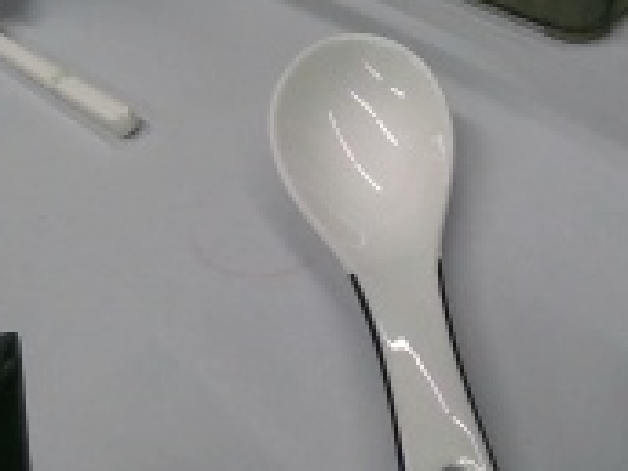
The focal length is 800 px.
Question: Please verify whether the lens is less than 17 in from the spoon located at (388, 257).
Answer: yep

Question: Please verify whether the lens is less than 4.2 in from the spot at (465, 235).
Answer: nope

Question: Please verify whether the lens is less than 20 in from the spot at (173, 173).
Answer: yep

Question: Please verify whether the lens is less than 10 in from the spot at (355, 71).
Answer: yep

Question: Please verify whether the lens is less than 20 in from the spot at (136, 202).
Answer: yep

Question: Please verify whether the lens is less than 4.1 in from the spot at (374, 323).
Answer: nope

